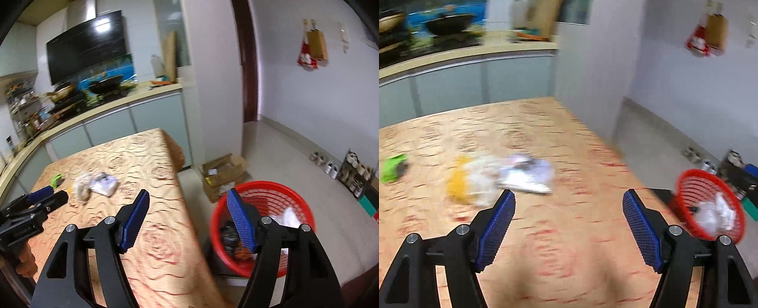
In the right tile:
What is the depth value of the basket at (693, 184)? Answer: 0.378 m
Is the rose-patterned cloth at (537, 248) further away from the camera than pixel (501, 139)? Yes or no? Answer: no
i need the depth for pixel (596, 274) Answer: 0.186 m
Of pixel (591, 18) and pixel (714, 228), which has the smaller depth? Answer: pixel (714, 228)
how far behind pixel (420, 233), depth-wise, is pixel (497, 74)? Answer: 0.638 m
